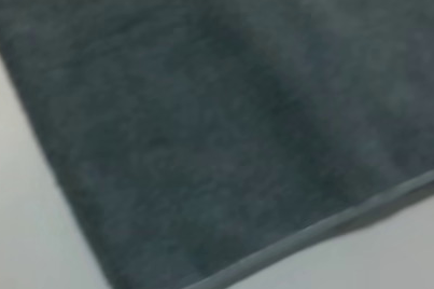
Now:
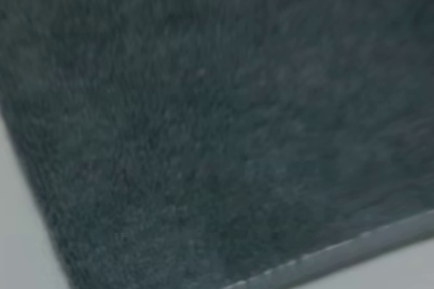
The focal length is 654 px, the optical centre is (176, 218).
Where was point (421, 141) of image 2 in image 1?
[289, 196]
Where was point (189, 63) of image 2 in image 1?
[164, 166]
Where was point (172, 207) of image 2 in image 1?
[167, 240]
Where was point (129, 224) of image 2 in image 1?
[145, 251]
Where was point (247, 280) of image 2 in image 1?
[212, 276]
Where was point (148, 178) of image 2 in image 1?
[152, 226]
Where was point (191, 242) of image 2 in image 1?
[179, 257]
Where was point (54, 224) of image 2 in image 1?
[104, 255]
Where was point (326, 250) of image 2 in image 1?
[251, 256]
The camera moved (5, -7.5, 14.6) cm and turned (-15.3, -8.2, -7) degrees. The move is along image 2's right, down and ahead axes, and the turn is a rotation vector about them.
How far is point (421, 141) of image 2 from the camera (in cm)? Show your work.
In image 1: (289, 196)
Lens distortion: small
Corrected for the turn = (289, 196) rotated by (15.3, 8.2, 7) degrees = (410, 33)
Parallax in y = 33 - 141 = -108 px
Pixels from centre = 33 - 218 = -185 px
Depth = (focal length × move down - pixels from centre × move ahead) / parallax = (654 × (-7.5) - (-185) × 14.6) / (-108) = (-4905 - (-2701)) / (-108) = -2204 / (-108) = 20.4 cm
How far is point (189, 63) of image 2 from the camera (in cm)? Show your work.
In image 1: (164, 166)
Lens distortion: small
Corrected for the turn = (164, 166) rotated by (15.3, 8.2, 7) degrees = (279, -14)
Parallax in x = 279 - 189 = 90 px
Pixels from centre = 279 - 176 = 103 px
Depth = (focal length × move right - pixels from centre × move ahead) / parallax = (654 × 5 - 103 × 14.6) / 90 = (3270 - 1503.8) / 90 = 1766.2 / 90 = 19.6 cm
